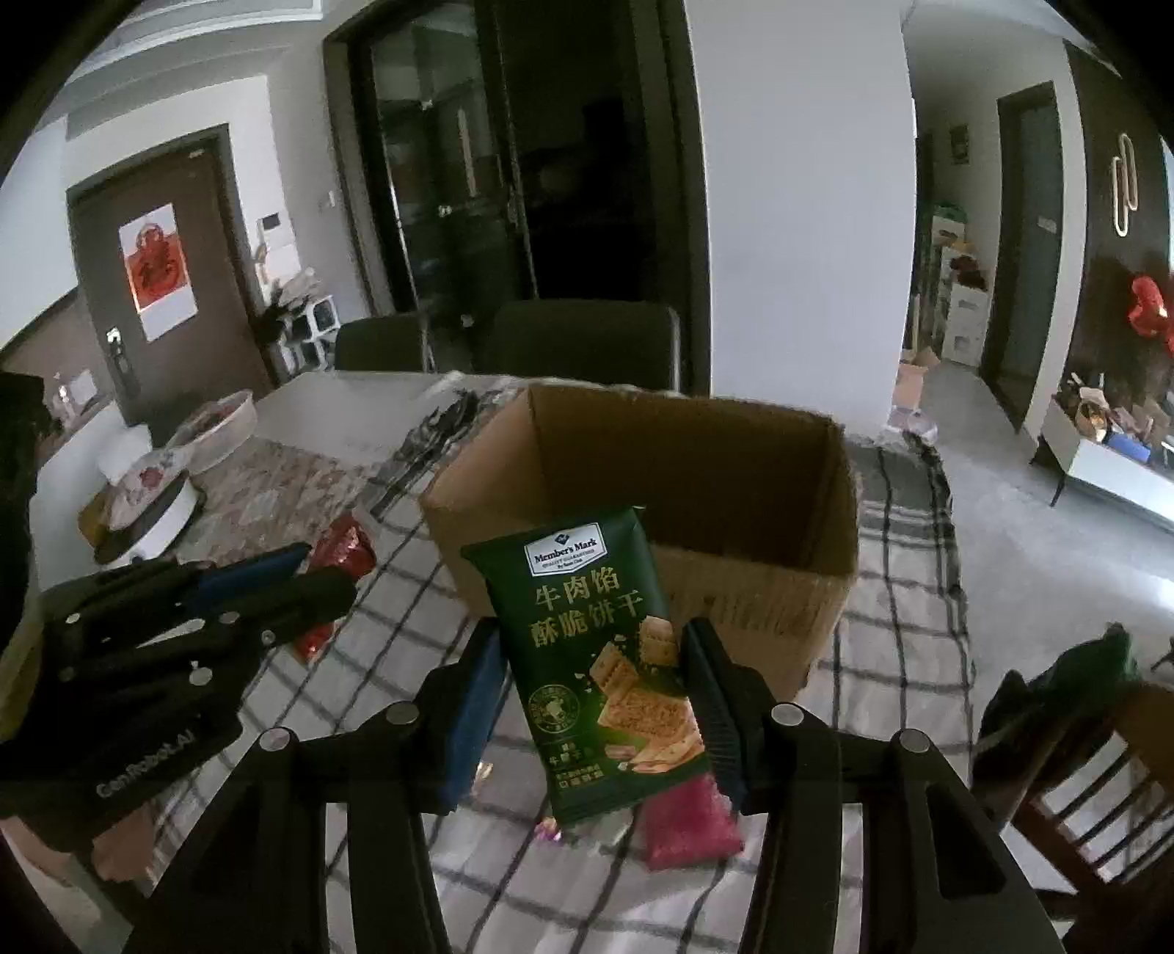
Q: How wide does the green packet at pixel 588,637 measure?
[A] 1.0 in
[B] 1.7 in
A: B
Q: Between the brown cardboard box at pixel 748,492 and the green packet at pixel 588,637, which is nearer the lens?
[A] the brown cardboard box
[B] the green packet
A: B
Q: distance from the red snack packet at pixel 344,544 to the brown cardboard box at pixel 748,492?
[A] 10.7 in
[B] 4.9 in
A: A
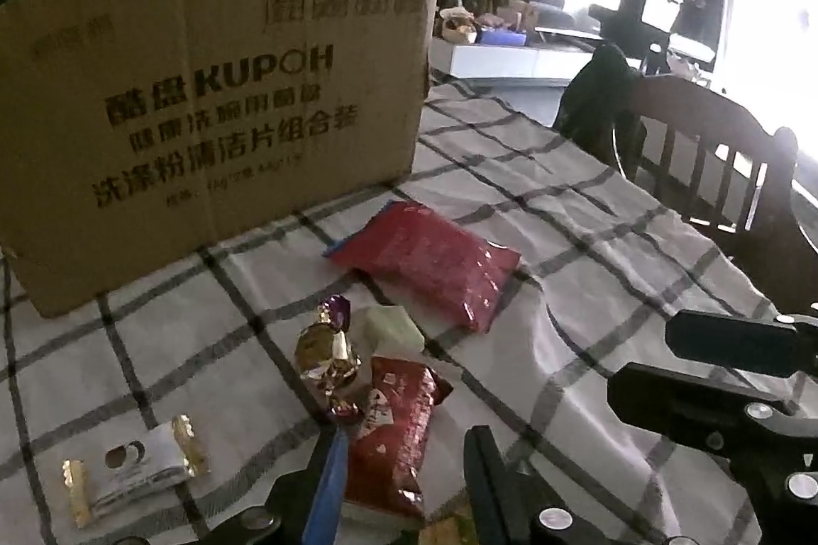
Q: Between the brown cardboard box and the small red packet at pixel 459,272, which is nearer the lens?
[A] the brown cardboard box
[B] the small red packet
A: A
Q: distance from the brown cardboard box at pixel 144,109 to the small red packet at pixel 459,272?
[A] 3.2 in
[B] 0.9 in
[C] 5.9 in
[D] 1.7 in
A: C
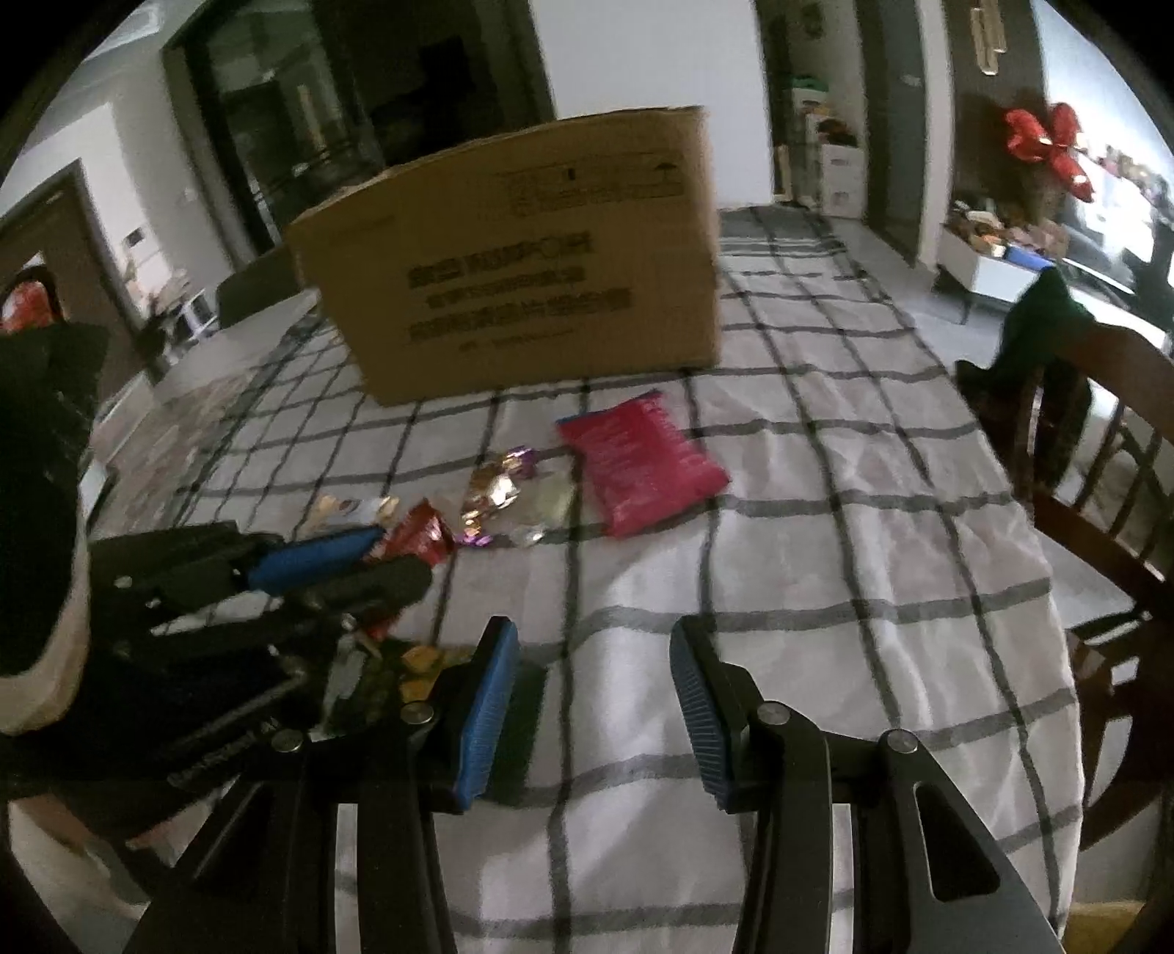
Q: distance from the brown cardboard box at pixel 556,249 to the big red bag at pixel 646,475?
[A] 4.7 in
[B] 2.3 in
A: A
